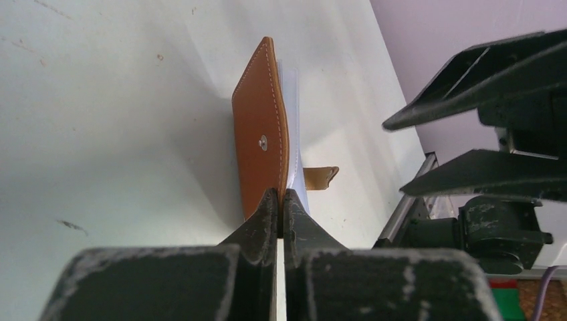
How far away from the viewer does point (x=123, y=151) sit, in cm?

~16.0 centimeters

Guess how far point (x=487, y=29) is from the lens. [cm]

~54.3 centimeters

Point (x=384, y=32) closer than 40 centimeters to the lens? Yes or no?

No

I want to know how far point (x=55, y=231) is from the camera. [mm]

~130 millimeters

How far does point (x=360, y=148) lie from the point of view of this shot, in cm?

~38.6 centimeters

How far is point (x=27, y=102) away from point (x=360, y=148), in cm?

~33.6 centimeters

